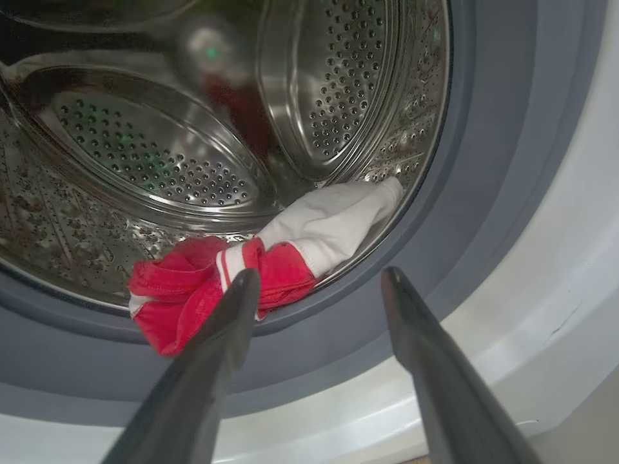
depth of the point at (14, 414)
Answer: about 165 millimeters
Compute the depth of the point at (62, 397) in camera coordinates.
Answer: about 186 millimeters
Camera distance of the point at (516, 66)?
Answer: about 105 millimeters
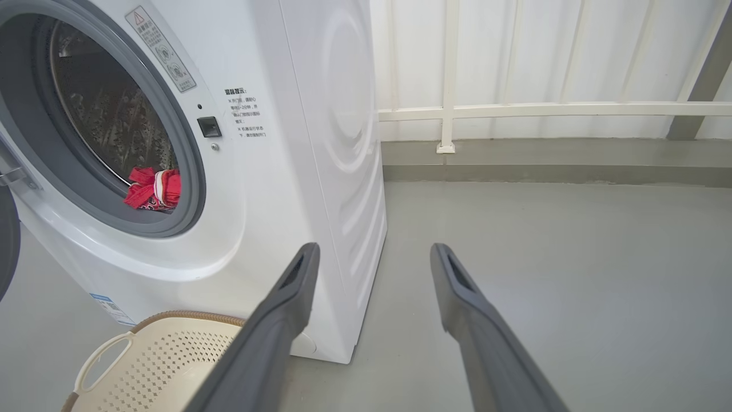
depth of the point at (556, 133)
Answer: about 1175 millimeters
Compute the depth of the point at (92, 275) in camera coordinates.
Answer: about 549 millimeters
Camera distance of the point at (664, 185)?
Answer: about 930 millimeters
